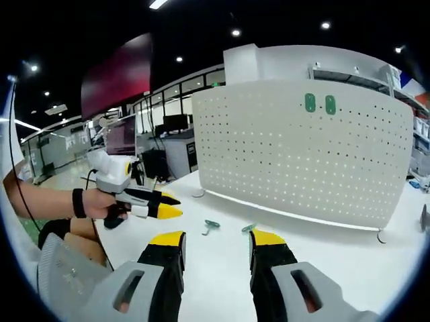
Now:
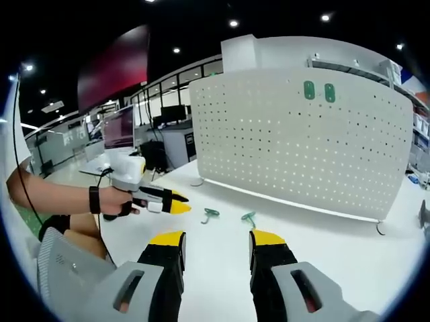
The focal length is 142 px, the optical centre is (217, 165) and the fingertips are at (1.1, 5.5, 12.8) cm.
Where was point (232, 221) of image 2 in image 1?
[232, 233]
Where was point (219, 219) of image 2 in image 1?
[220, 230]
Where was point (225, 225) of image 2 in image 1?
[226, 237]
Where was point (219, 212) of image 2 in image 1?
[220, 224]
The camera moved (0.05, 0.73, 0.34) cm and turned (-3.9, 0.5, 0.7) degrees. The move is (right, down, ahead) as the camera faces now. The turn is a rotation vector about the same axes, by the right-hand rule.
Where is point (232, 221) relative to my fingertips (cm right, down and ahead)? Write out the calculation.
Match in image 1: (232, 233)
Lens distortion: small
Corrected for the turn = (232, 233) rotated by (3.9, -0.5, -0.7) degrees = (231, 221)
Parallax in x = 231 − 232 = -1 px, too small to triangulate
Depth by eye ≈ 34.1 cm
Right of the camera ≈ 3.8 cm
Down from the camera ≈ 14.2 cm
Offset = (right, down, depth) − fingertips = (3.8, 14.2, 34.1) − (1.1, 5.5, 12.8) = (2.7, 8.7, 21.3) cm
If I closed now, would that point be between the fingertips? no
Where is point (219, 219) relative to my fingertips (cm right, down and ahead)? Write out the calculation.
Match in image 1: (220, 230)
Lens distortion: small
Corrected for the turn = (220, 230) rotated by (3.9, -0.5, -0.7) degrees = (219, 219)
Parallax in x = 219 − 219 = 0 px, too small to triangulate
Depth by eye ≈ 35.5 cm
Right of the camera ≈ 0.6 cm
Down from the camera ≈ 14.0 cm
Offset = (right, down, depth) − fingertips = (0.6, 14.0, 35.5) − (1.1, 5.5, 12.8) = (-0.5, 8.5, 22.7) cm
If I closed now, would that point be between the fingertips? no
